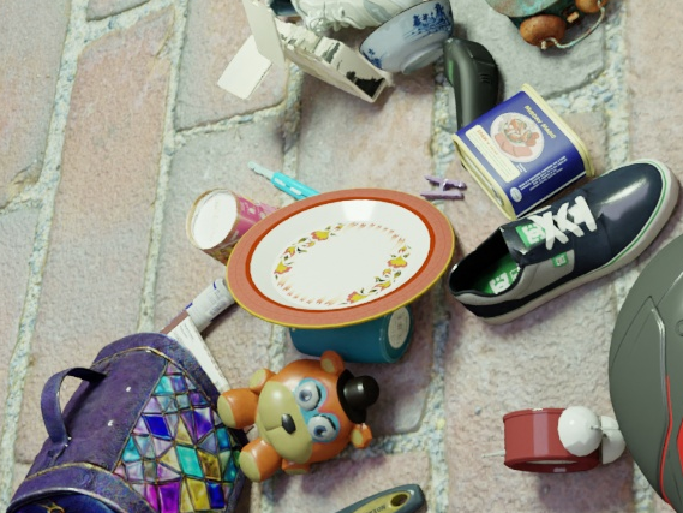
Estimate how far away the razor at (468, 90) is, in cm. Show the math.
Edges: (446, 39), (463, 128)
Actual size parallel to the image plane ~ 9.5 cm
Size in the image = sqrt((463 - 446)**2 + (128 - 39)**2) = 91 px
Focal length ~ 1100 px
Distance from the camera = focal length * actual size / size in the image = 1100 * 9.5 / 91 = 114.8 cm
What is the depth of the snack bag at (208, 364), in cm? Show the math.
Edges: (175, 318), (250, 435)
Actual size parallel to the image plane ~ 15.2 cm
Size in the image = sqrt((250 - 175)**2 + (435 - 318)**2) = 139 px
Distance from the camera = focal length * actual size / size in the image = 1100 * 15.2 / 139 = 120.3 cm
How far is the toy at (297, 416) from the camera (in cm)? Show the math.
Edges: (240, 451), (378, 395)
Actual size parallel to the image plane ~ 14.7 cm
Size in the image = sqrt((378 - 240)**2 + (451 - 395)**2) = 149 px
Distance from the camera = focal length * actual size / size in the image = 1100 * 14.7 / 149 = 108.5 cm
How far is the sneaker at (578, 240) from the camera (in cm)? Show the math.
Edges: (456, 300), (680, 186)
Actual size parallel to the image plane ~ 23.3 cm
Size in the image = sqrt((680 - 456)**2 + (300 - 186)**2) = 251 px
Distance from the camera = focal length * actual size / size in the image = 1100 * 23.3 / 251 = 102.1 cm
